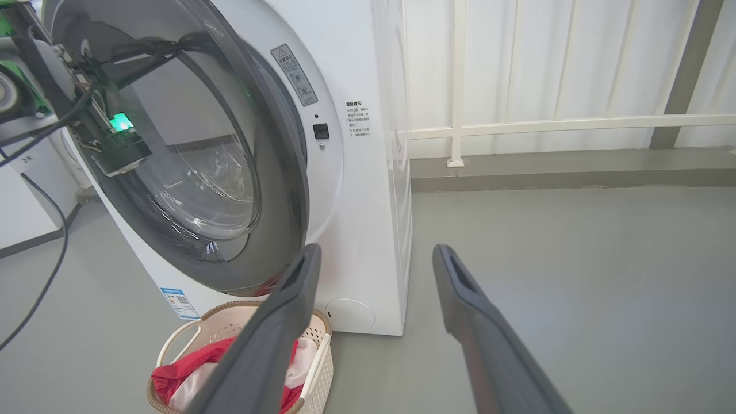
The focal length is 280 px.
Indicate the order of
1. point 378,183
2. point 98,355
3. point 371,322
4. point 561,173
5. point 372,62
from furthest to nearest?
point 561,173
point 98,355
point 371,322
point 378,183
point 372,62

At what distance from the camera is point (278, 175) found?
0.293 metres

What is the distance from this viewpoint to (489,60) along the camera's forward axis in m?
0.968

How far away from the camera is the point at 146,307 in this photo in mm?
755

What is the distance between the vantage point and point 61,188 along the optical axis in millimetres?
1309

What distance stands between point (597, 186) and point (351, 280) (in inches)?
39.56

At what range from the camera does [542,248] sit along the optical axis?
2.501ft

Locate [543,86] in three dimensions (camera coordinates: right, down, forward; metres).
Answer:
(0.615, -0.414, 0.985)

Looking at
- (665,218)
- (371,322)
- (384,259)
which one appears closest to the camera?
(384,259)

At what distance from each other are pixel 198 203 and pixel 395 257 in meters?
0.350

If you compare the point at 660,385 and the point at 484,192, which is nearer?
the point at 660,385

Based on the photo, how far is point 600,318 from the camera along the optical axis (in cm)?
55.3

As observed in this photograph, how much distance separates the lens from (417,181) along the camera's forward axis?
3.373 ft

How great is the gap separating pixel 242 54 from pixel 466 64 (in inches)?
36.78

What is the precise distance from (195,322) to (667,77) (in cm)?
152.3

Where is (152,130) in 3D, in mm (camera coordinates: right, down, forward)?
(-340, -113, 429)

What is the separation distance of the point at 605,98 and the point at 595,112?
0.056m

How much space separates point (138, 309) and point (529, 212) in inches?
47.37

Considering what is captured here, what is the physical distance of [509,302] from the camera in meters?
0.617

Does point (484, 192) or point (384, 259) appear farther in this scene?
point (484, 192)

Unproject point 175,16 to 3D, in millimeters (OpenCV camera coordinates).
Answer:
(-179, -172, 249)

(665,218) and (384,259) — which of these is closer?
(384,259)

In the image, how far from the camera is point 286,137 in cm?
27.6
